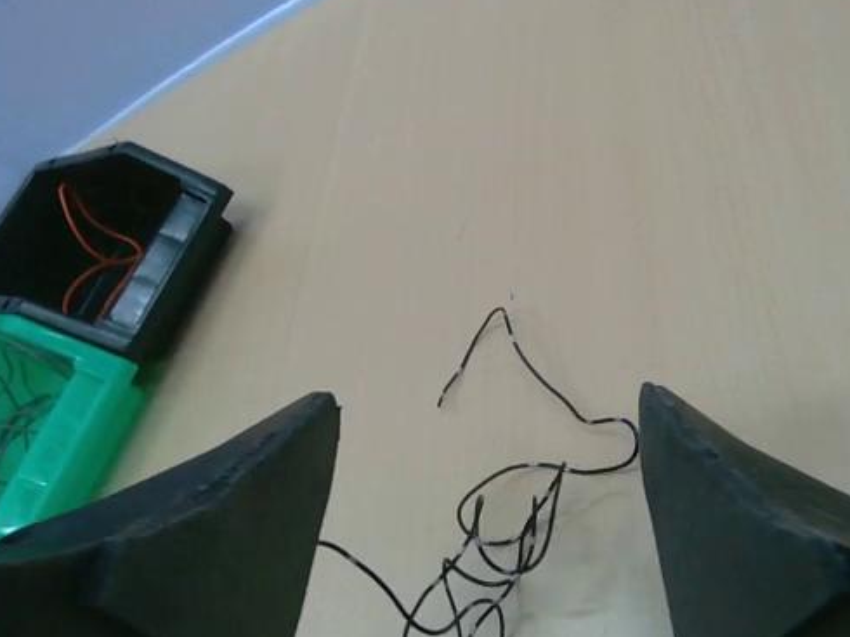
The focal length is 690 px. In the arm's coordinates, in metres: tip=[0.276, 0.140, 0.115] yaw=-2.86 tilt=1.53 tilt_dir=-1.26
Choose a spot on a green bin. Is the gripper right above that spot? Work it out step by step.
Green bin: at (21, 419)
Where the gripper would land: (657, 538)
Offset right in the picture ~ -0.408 m
Offset up in the picture ~ 0.143 m
Picture right, in the arm's axes = (cos(yaw), sin(yaw)) = (cos(-2.86), sin(-2.86)) = (-0.961, -0.278)
Picture up, in the arm's axes = (-sin(yaw), cos(yaw)) = (0.278, -0.961)
Move = offset right * picture right + offset up * picture up = -0.408 * (-0.961, -0.278) + 0.143 * (0.278, -0.961) = (0.432, -0.024) m
Target = tip + move = (0.276, 0.140) + (0.432, -0.024) = (0.708, 0.116) m
Distance to move = sqrt(0.432**2 + (-0.024)**2) = 0.433 m
Lined up (within 0.02 m)? 0.433 >= 0.02, so no
